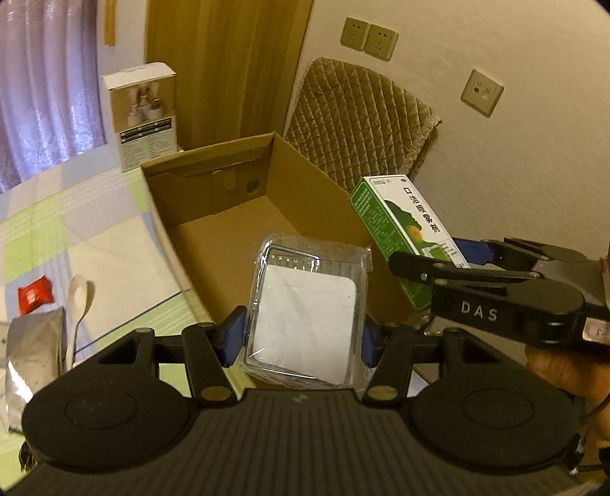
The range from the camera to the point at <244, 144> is 39.7 centimetres.
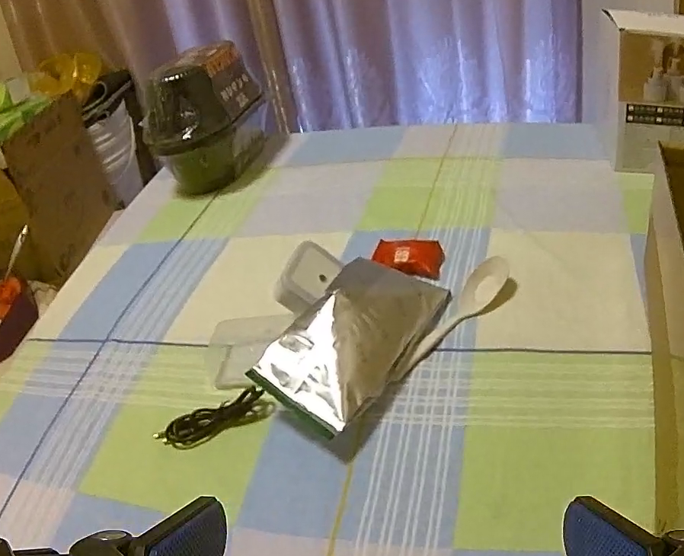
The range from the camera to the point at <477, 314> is 48.0 centimetres.
